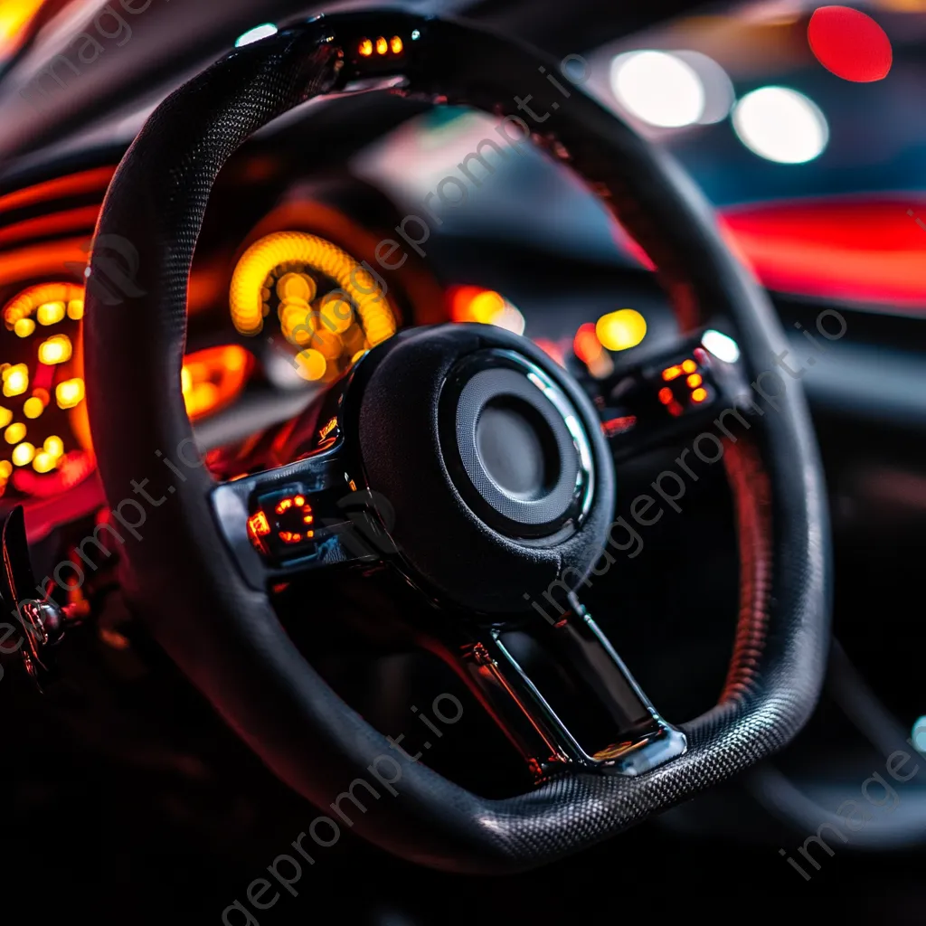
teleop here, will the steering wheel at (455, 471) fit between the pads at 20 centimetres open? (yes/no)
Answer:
No.
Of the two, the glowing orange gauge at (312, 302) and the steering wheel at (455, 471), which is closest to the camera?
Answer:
The steering wheel.
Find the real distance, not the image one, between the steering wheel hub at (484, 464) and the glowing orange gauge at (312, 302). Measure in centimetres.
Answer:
Approx. 24.1 centimetres.
